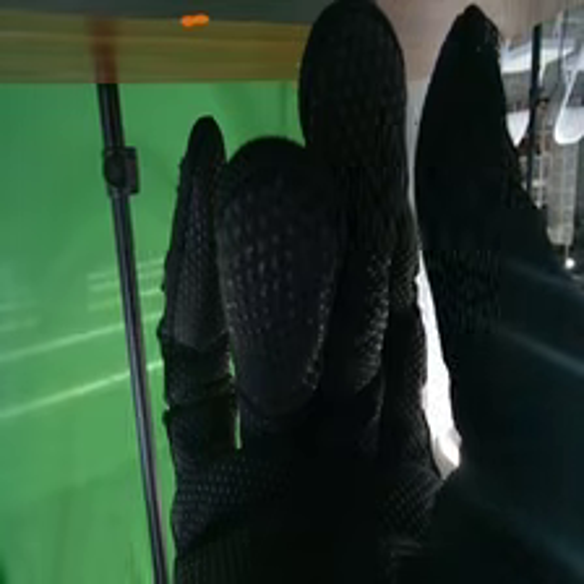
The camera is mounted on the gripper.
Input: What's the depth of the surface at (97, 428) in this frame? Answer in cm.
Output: 109.6
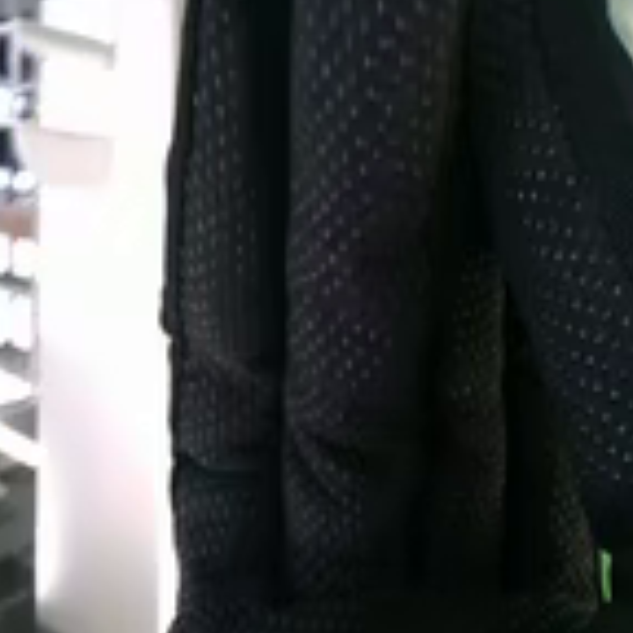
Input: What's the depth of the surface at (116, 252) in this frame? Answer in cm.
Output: 304.6
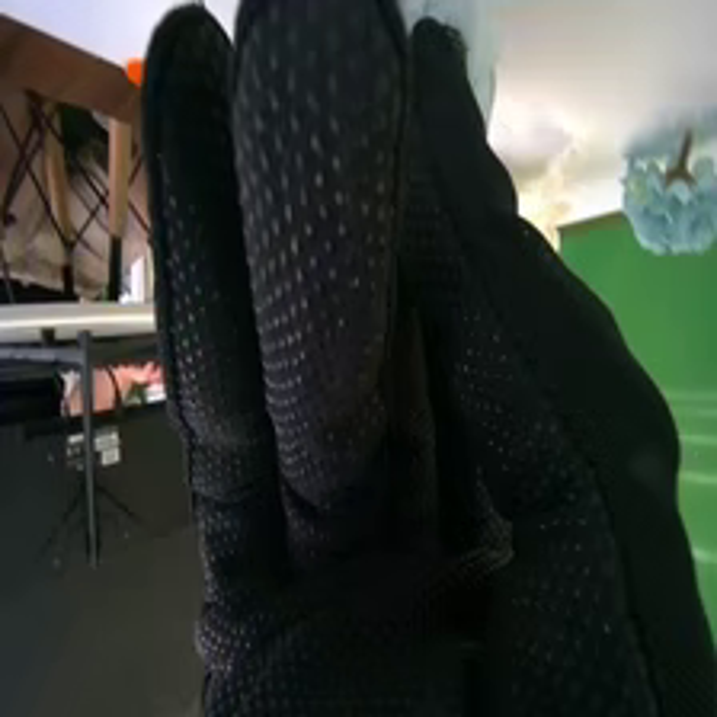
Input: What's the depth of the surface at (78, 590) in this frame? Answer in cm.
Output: 62.0
